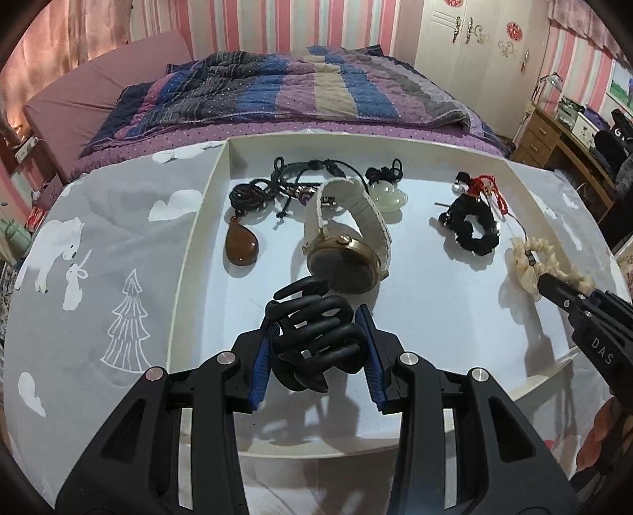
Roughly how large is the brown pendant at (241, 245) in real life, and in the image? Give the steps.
Physical span ≈ 2.9 cm
Opposite edges: (237, 266), (246, 227)
Apparent span = √((246 − 237)² + (266 − 227)²) = 40 px
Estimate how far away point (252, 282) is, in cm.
15.9
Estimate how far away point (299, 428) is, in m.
0.11
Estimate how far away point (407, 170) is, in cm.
23.0
